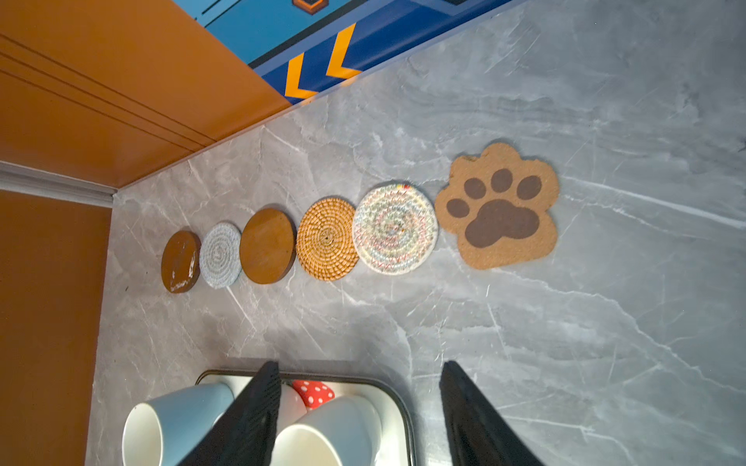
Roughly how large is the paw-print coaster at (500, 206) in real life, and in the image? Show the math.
Actual span ≈ 11.8 cm
Edges: (486, 148), (511, 263)
Span in pixels = √((511 − 486)² + (263 − 148)²) = 118 px
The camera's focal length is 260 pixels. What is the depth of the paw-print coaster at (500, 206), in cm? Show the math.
Depth = focal length × actual span ÷ span in pixels = 260 × 11.8 ÷ 118 = 26.0 cm
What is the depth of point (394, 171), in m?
0.34
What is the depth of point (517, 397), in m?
0.25
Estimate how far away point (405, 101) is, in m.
0.35
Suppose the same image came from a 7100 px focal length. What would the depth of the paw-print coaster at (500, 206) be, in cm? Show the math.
Depth = focal length × actual span ÷ span in pixels = 7100 × 11.8 ÷ 118 = 710.0 cm
